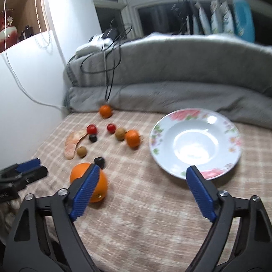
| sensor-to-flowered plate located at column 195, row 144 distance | 242 millimeters |
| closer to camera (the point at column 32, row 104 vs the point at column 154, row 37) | the point at column 154, row 37 |
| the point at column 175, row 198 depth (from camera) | 181 millimeters |
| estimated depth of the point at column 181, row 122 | 277 millimeters |
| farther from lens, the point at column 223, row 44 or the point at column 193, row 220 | the point at column 223, row 44 |
